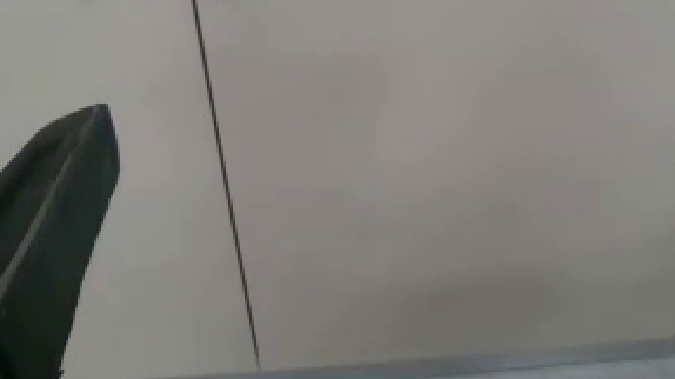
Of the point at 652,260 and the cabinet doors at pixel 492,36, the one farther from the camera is the point at 652,260.
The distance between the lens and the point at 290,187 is 57.7 centimetres.
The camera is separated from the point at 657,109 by 55.7 centimetres.
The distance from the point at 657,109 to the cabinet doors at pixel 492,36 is 14.8 centimetres.
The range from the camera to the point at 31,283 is 9.6 centimetres.
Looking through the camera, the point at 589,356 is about 83.8 centimetres away.
